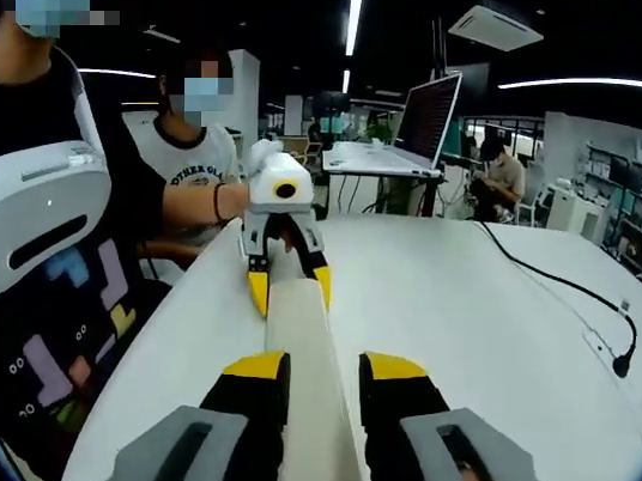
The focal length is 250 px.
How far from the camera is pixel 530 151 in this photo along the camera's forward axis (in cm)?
372.0

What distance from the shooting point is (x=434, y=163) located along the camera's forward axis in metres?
0.496

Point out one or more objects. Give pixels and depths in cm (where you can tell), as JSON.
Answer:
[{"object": "cable", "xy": [575, 287]}, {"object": "case", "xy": [298, 335], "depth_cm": 19.4}, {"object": "person", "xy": [20, 59]}]

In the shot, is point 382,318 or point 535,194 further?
point 535,194

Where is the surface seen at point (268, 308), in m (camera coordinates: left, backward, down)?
(0.052, -0.241, 0.067)

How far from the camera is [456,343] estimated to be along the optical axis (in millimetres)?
225

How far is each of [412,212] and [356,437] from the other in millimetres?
2240

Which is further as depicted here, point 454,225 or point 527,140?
point 527,140

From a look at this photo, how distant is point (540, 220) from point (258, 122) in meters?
5.059

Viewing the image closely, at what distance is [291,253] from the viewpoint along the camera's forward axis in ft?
1.212

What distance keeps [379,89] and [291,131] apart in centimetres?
216.0

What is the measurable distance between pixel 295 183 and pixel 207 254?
20.7 cm

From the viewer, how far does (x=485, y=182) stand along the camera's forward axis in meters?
1.803

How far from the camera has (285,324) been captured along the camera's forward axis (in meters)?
0.207

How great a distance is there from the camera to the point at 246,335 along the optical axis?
23.5 centimetres

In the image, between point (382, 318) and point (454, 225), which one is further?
point (454, 225)

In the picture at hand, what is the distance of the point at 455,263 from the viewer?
0.384m

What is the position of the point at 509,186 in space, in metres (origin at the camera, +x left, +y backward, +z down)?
(-1.604, -1.673, -0.465)
